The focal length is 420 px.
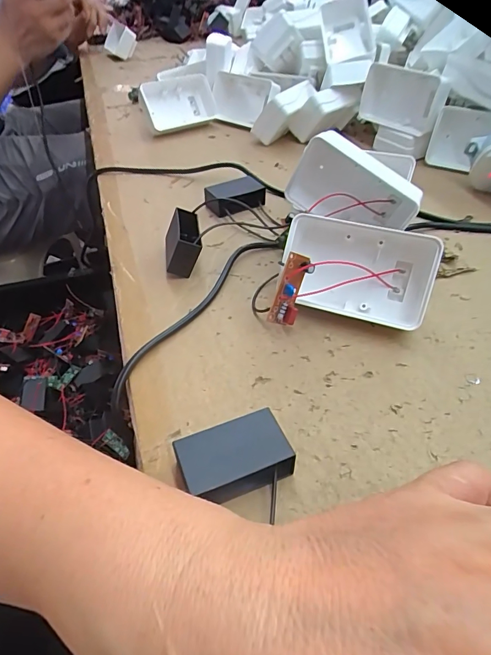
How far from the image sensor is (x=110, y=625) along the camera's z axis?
0.338 feet

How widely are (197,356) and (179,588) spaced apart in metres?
0.154

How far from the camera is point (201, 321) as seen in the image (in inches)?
10.77

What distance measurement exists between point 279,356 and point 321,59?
45.6cm

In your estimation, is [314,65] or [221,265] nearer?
[221,265]

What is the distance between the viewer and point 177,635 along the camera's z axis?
96 mm

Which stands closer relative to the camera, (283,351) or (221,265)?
(283,351)

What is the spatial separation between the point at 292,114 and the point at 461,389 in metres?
0.371

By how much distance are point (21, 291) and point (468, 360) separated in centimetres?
75.6

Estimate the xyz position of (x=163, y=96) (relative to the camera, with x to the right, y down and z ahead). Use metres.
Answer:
(-0.108, -0.304, 0.545)

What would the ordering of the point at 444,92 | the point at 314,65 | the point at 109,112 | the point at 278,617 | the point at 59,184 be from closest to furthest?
the point at 278,617 → the point at 444,92 → the point at 314,65 → the point at 109,112 → the point at 59,184

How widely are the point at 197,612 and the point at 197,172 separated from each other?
40.2cm

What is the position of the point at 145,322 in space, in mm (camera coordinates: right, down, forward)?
(-66, -3, 273)

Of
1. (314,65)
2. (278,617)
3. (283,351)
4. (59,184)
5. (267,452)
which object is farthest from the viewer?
(59,184)

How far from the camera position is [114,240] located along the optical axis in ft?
1.137

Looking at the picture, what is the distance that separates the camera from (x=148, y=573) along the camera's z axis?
0.107 metres

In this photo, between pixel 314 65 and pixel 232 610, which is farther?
pixel 314 65

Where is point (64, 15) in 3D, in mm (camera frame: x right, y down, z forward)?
(-326, -561, 747)

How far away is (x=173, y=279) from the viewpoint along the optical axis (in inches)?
12.01

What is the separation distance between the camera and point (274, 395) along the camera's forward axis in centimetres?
22.8

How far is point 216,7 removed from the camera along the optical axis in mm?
997

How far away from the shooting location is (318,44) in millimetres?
515

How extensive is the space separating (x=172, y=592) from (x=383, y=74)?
523 millimetres
